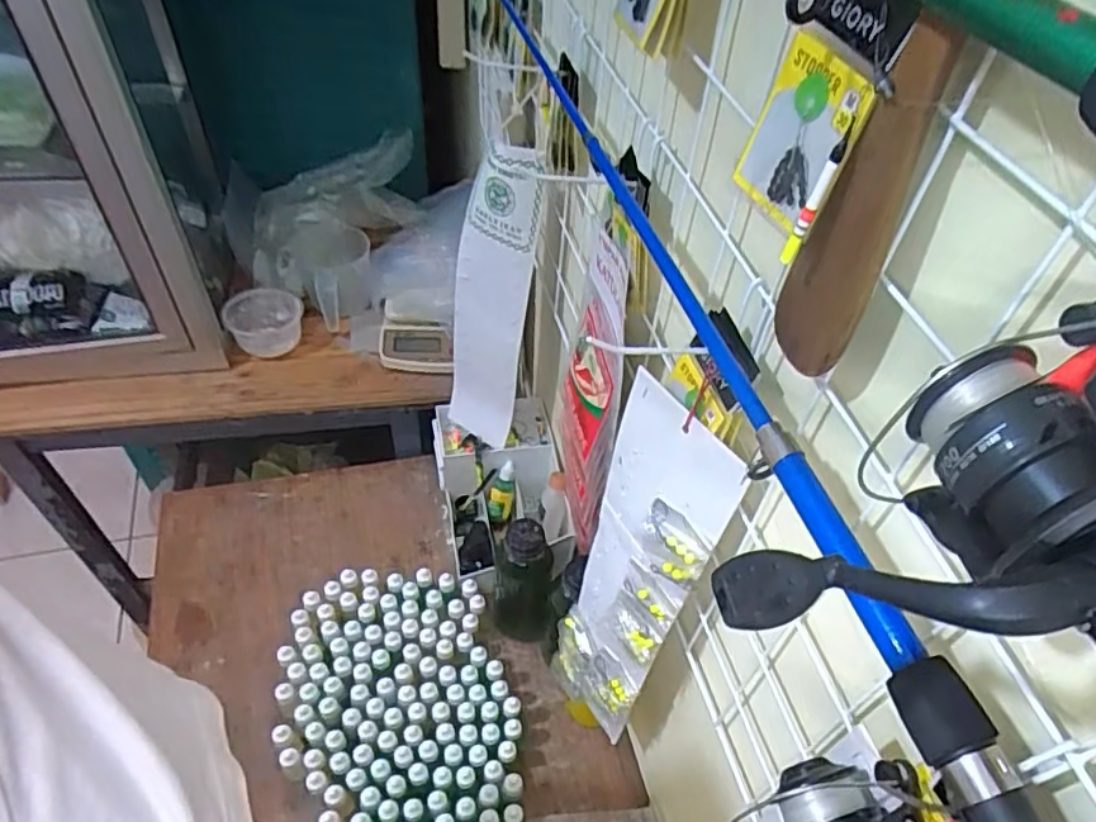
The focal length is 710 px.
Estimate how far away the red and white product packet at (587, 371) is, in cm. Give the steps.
Opposite edges: (622, 249), (576, 547)
Actual size ≈ 26.2 cm
Size in pixels = √((622 − 576)² + (547 − 249)²) = 302 px
Distance = focal length × actual size / size in pixels = 710 × 26.2 / 302 = 61.6 cm
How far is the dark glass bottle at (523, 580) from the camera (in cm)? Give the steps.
Opposite edges: (527, 517), (519, 641)
Actual size ≈ 13.8 cm
Size in pixels = √((527 − 519)² + (641 − 517)²) = 124 px
Distance = focal length × actual size / size in pixels = 710 × 13.8 / 124 = 79.0 cm
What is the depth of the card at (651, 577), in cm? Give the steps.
Opposite edges: (696, 419), (604, 731)
Actual size ≈ 25.4 cm
Size in pixels = √((696 − 604)² + (731 − 419)²) = 325 px
Distance = focal length × actual size / size in pixels = 710 × 25.4 / 325 = 55.5 cm
